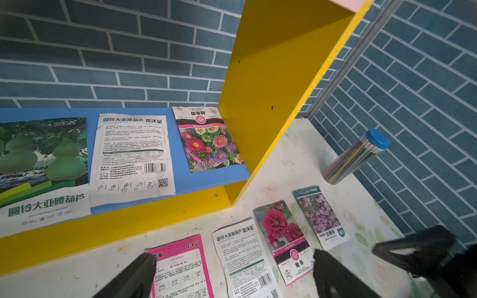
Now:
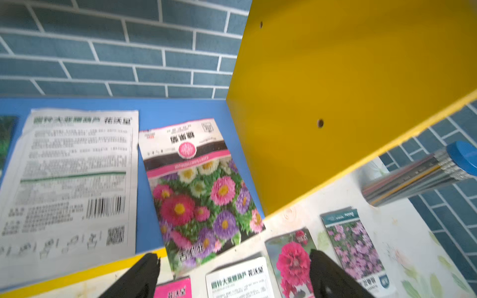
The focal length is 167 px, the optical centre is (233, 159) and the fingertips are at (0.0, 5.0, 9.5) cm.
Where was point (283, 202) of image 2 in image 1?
[258, 158]
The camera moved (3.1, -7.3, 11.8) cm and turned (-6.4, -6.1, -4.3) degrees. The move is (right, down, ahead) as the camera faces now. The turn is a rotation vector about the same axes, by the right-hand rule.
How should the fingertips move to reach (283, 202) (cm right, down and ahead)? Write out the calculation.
Same point in image 1: (258, 158)
Lens distortion: small
Without the rotation = (258, 158) rotated by (6.4, 6.1, 4.3) degrees = (277, 142)
Disparity in y = 142 − 202 = -60 px
Pixels from centre = 142 − 159 = -17 px
Depth = (focal length × move down − pixels from centre × move ahead) / disparity = (167 × (-7.3) − (-17) × 11.8) / (-60) = (-1219.1 − (-200.6)) / (-60) = -1018.5 / (-60) = 17.0 cm
Right of the camera ≈ 5.1 cm
Down from the camera ≈ 4.1 cm
From the fingertips = (right, down, depth) − fingertips = (5.1, 4.1, 17.0) − (0.0, 5.0, 9.5) = (5.1, -0.9, 7.5) cm
If I closed now, would that point be between the fingertips? no
